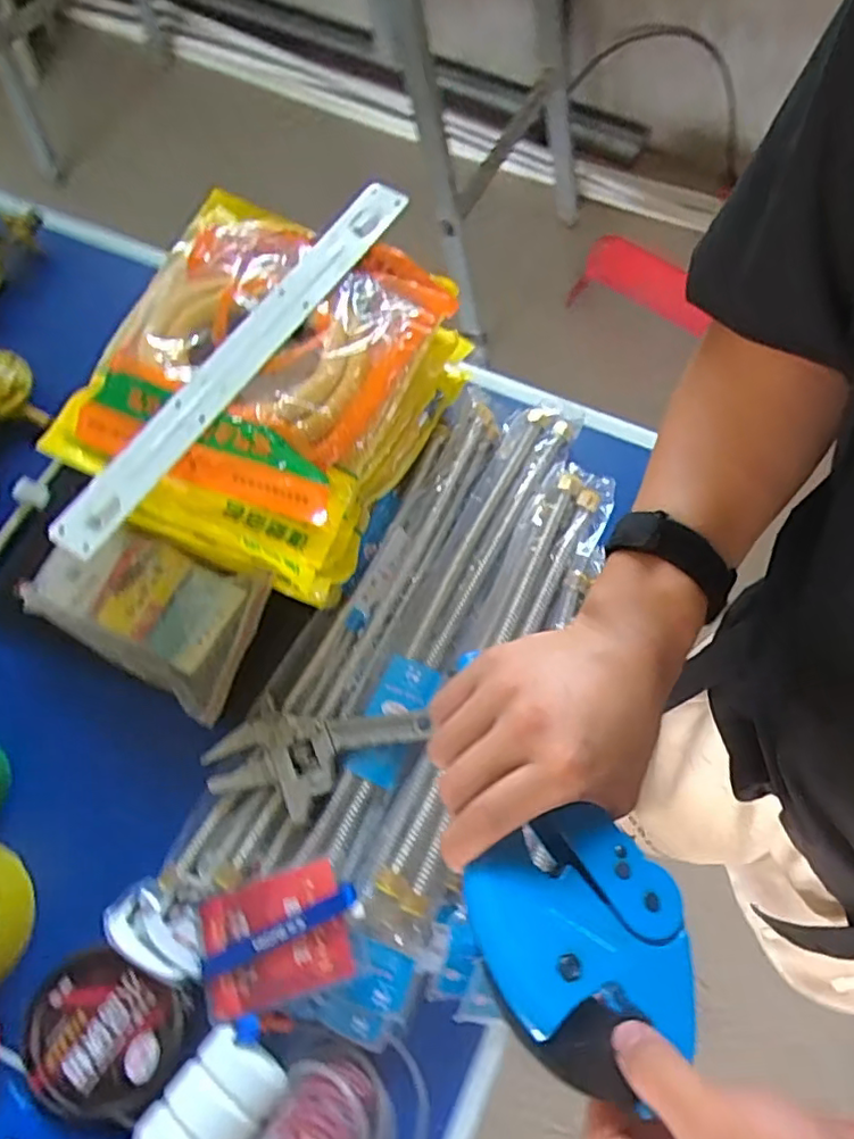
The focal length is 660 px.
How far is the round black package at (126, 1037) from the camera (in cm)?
50.9
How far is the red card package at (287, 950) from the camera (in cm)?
51.4
